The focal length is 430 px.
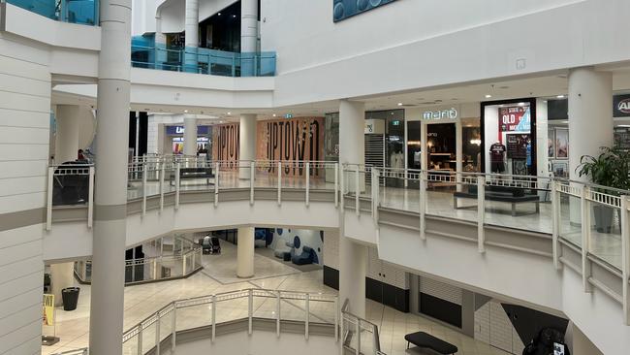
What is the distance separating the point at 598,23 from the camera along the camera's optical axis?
22.9 feet

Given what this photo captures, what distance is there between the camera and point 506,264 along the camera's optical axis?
672 cm

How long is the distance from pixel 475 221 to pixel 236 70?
38.5ft

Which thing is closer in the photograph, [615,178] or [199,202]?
[615,178]

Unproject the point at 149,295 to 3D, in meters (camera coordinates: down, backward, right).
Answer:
(4.22, -15.24, -5.92)

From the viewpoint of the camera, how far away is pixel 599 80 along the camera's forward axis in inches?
283

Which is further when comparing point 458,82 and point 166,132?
point 166,132

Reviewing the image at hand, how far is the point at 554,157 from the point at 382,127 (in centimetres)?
629

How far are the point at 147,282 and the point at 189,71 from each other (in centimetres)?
831

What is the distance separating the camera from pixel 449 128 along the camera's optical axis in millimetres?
15164

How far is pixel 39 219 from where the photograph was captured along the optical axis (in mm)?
7305

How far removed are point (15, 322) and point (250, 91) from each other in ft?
36.2

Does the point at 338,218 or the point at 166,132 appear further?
the point at 166,132

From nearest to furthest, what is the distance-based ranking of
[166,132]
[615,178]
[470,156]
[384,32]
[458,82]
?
[615,178] < [458,82] < [384,32] < [470,156] < [166,132]

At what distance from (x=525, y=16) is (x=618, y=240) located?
5592 millimetres

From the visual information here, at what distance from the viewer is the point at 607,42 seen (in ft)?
22.4

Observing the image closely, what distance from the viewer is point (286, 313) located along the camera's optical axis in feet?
41.0

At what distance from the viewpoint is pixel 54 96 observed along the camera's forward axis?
12406 millimetres

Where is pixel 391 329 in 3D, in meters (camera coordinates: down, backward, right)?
(4.99, -13.99, 2.50)

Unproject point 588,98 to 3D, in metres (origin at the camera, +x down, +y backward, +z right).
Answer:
(-1.32, -7.10, 4.57)

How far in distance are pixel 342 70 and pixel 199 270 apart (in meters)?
11.5

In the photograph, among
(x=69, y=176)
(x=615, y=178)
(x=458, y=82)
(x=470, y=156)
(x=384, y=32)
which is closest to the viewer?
(x=615, y=178)

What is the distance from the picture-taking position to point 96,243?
310 inches
